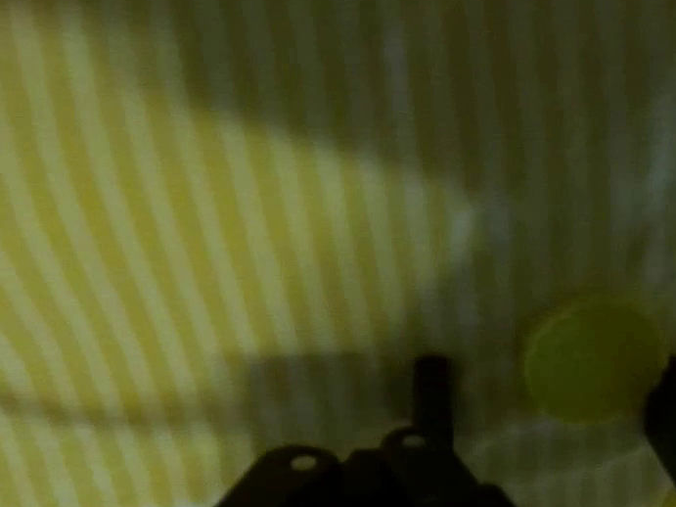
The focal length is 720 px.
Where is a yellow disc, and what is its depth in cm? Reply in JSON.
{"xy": [594, 353], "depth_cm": 15.3}
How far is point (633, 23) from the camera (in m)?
0.129
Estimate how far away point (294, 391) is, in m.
0.158
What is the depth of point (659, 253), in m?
0.148
